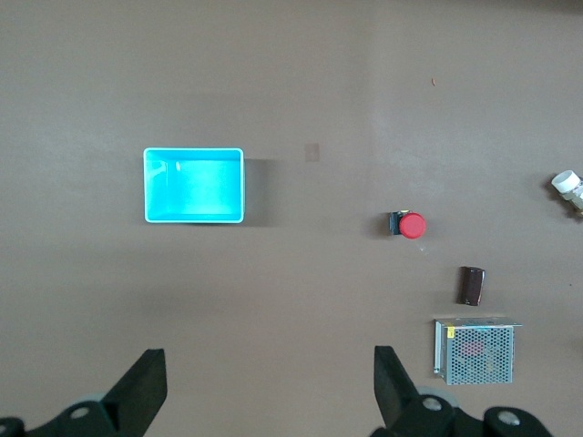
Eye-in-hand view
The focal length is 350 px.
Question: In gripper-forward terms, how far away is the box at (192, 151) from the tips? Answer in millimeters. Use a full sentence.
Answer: Depth-wise, along the approach, the box at (192, 151) lies in front of the fingers by 368 mm.

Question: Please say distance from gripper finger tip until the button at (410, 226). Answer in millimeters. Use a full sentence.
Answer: Measured at the fingertips, my distance to the button at (410, 226) is 400 mm.

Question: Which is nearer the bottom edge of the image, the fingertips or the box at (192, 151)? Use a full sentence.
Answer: The fingertips are nearer the bottom of the image than the box at (192, 151).

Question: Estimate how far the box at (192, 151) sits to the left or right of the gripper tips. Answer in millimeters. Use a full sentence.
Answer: Compared with the fingertips, the box at (192, 151) sits off to the side by 140 mm to the left.

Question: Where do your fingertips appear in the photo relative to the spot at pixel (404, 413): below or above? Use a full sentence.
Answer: In the photo, the fingertips are above the spot at pixel (404, 413).

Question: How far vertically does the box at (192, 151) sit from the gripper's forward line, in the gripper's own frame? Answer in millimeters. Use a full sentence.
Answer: According to the wrist camera, the box at (192, 151) sits relative to the claw's center line at 135 mm up.

